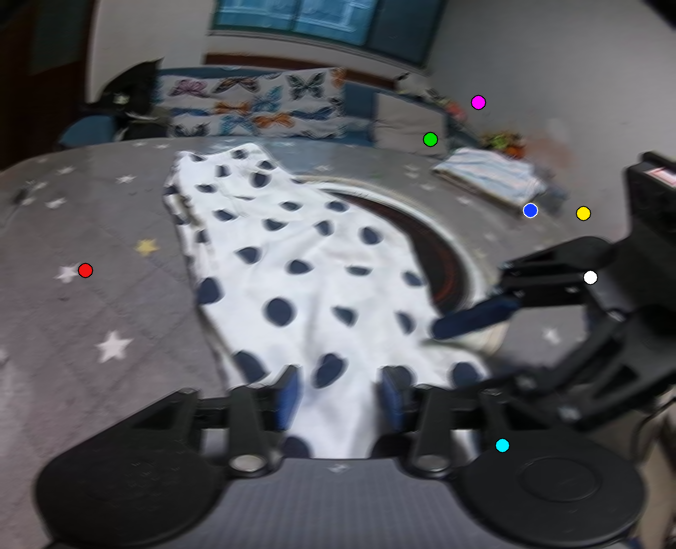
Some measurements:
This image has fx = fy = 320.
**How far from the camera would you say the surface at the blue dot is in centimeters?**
Maybe 60.0cm.

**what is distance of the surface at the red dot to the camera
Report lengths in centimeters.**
Approximately 19.3cm.

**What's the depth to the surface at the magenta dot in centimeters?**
Around 205.2cm.

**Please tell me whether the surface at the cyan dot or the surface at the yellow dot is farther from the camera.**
It would be the surface at the yellow dot.

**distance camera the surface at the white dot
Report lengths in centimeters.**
About 14.5cm.

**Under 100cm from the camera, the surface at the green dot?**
No

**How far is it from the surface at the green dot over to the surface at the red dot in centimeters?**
The distance is about 227.0cm.

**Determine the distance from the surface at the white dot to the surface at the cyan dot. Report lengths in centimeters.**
Straight line: 14.8cm.

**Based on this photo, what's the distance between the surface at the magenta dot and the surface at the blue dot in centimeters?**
My estimate is 214.3cm.

